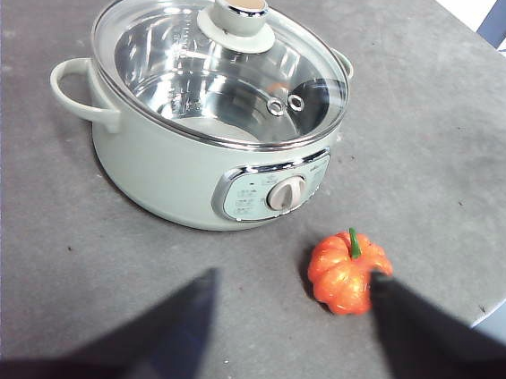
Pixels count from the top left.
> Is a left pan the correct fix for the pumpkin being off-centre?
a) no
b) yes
a
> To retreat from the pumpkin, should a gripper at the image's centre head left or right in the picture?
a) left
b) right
a
